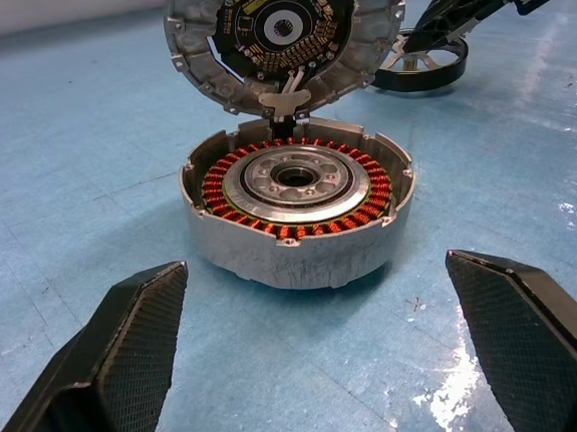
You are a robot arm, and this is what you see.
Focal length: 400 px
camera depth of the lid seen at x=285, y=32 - 0.165m
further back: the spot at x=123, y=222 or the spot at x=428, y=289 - The spot at x=123, y=222
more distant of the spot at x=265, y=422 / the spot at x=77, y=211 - The spot at x=77, y=211
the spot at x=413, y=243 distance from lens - 0.177m
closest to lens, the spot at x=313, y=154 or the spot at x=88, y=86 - The spot at x=313, y=154
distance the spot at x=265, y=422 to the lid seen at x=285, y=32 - 0.146m
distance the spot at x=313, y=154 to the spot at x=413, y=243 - 0.059m
